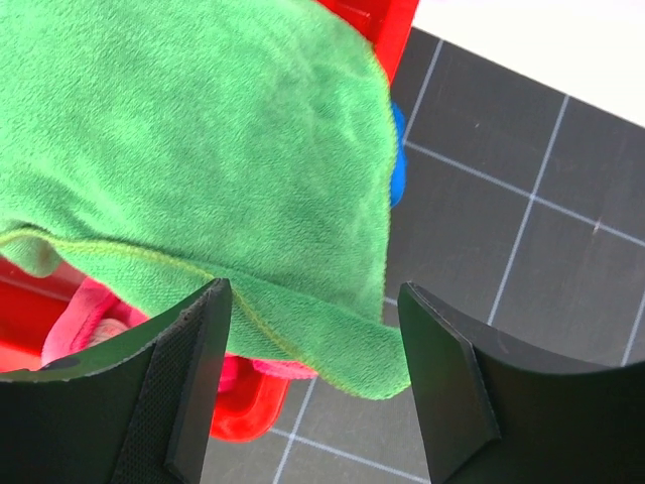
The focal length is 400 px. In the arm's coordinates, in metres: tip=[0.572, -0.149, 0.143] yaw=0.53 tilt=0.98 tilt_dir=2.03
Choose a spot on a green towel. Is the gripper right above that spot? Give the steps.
Green towel: pixel (191, 141)
Going straight down, the gripper lands at: (312, 292)
Offset right in the image ≈ -0.047 m
Offset up in the image ≈ 0.056 m
Image right, in the arm's axes = (cos(yaw), sin(yaw)) = (cos(0.53), sin(0.53)) = (0.863, 0.506)
Image up, in the arm's axes = (-sin(yaw), cos(yaw)) = (-0.506, 0.863)
Move = offset right × image right + offset up × image up = -0.047 × (0.863, 0.506) + 0.056 × (-0.506, 0.863) = (-0.069, 0.025) m
New position = tip + move = (0.572, -0.149) + (-0.069, 0.025) = (0.503, -0.124) m
Length of the move = √((-0.069)² + 0.025²) = 0.073 m
Lined up (within 0.02 m)? 0.073 ≥ 0.02, so no
